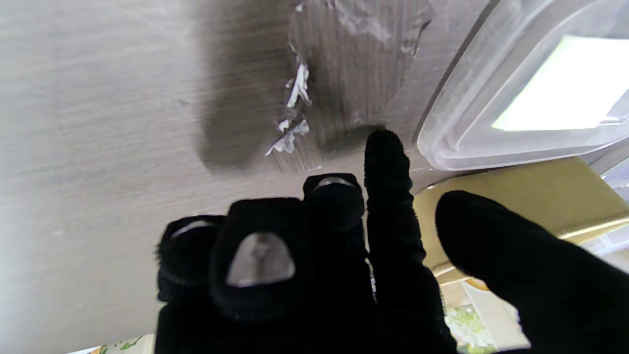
[request] Give the depth of the surface at <129, 228> relative to the camera. Give it in inches.
[reply] 5.6 inches.
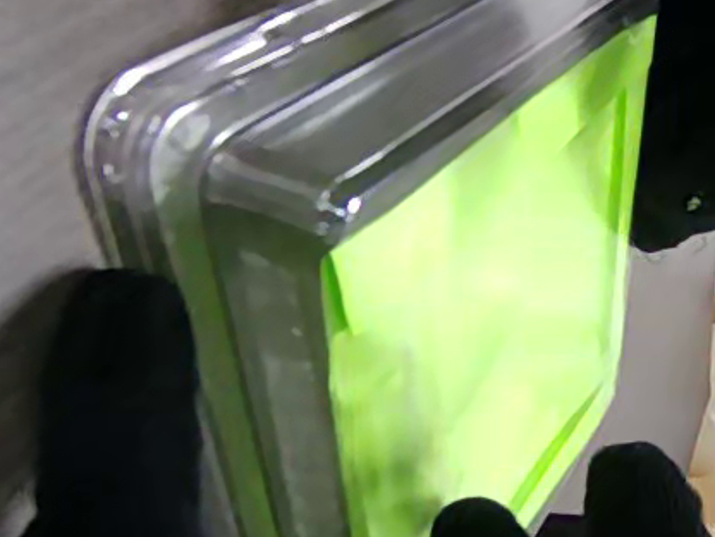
[request] Give the depth of the surface at <313, 57> relative to the camera. Give it in inches.
[reply] 6.4 inches.
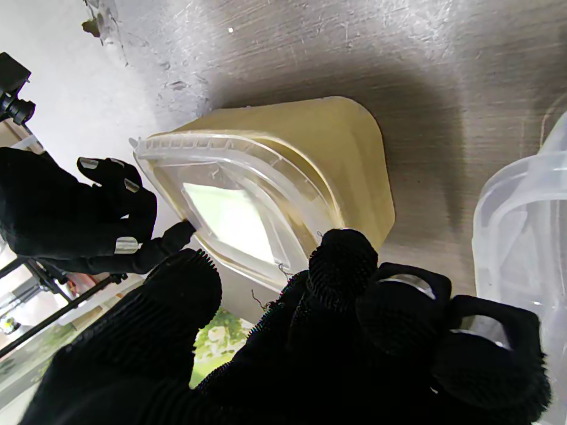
[request] Give the depth of the surface at <498, 103> relative to the camera. Give it in inches.
[reply] 5.2 inches.
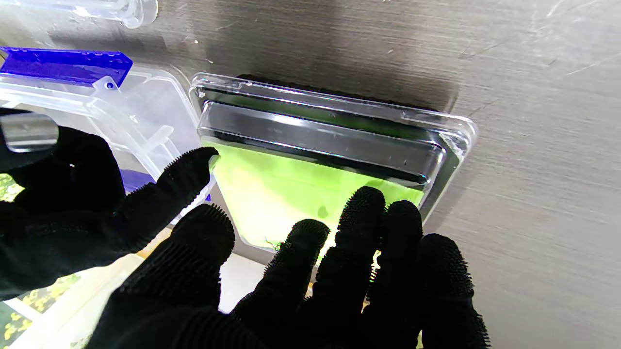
[request] Give the depth of the surface at <269, 186> relative to the camera. Give it in inches.
[reply] 6.4 inches.
